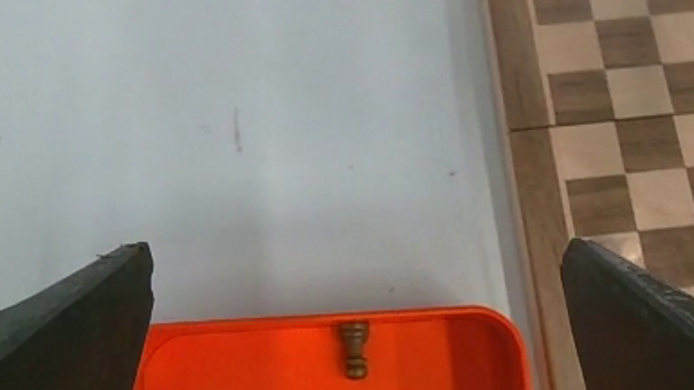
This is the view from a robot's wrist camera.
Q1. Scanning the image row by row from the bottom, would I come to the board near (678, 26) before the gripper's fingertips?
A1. No.

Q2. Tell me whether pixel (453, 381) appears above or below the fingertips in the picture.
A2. In the picture, pixel (453, 381) is below the fingertips.

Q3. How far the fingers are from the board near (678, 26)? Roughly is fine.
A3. My estimate: 0.30 m.

